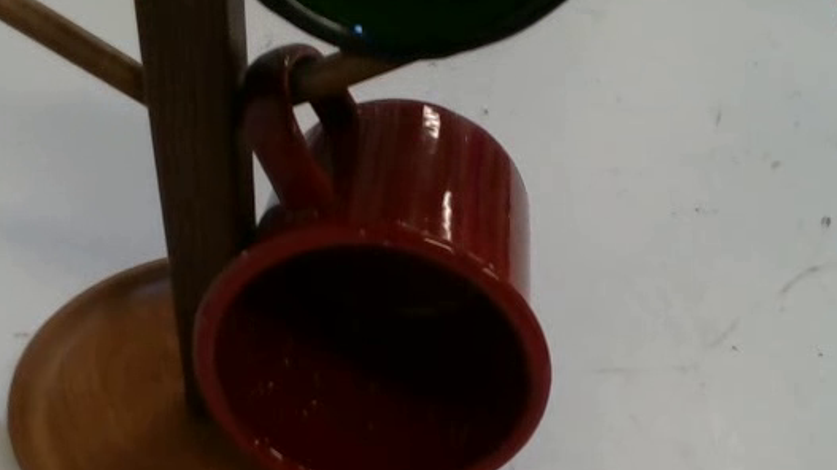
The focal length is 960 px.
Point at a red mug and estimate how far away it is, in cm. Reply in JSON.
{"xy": [372, 348], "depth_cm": 34.1}
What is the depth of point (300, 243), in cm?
24.6
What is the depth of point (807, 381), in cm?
40.0
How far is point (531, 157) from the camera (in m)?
0.505
